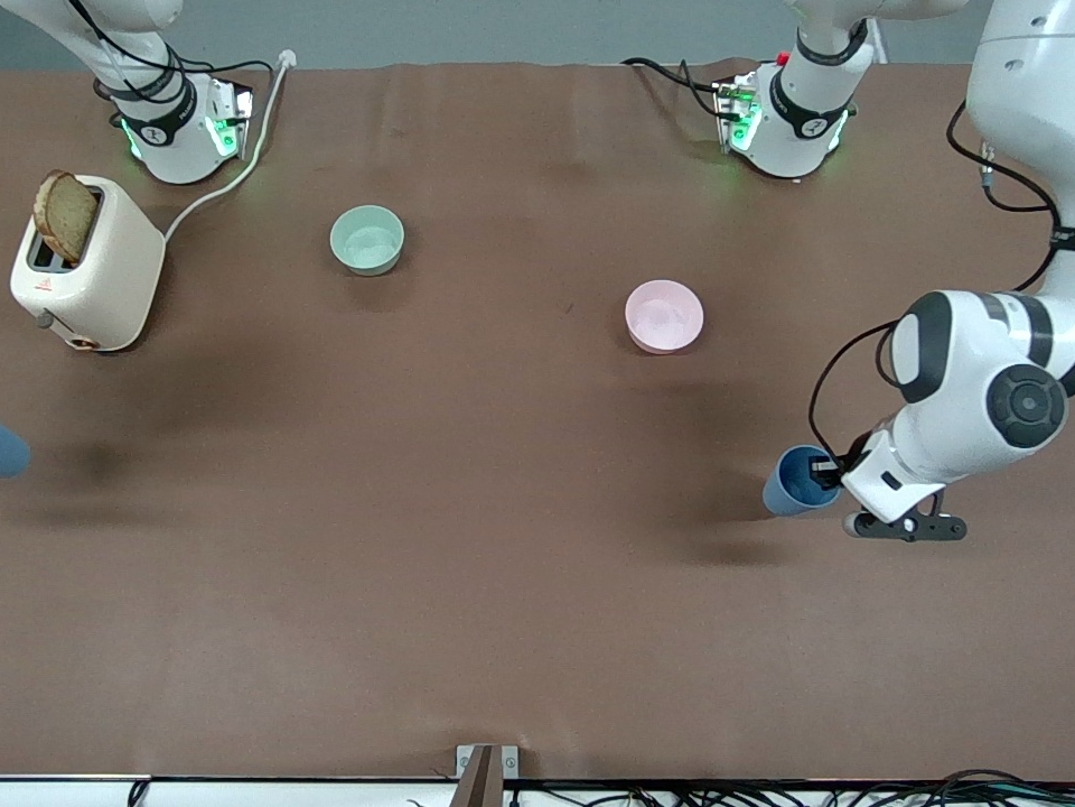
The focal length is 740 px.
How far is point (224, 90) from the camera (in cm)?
134.3
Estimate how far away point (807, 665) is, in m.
1.00
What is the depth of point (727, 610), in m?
1.02
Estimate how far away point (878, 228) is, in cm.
124.5
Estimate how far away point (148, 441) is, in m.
1.14
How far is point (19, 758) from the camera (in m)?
0.98
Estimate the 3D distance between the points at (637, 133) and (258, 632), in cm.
104.2
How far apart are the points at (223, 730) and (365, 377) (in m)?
0.54
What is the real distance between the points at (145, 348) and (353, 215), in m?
0.40
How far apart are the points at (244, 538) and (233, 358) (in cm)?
29.6
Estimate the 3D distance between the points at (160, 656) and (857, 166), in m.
1.36
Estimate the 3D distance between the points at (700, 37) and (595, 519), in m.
2.05
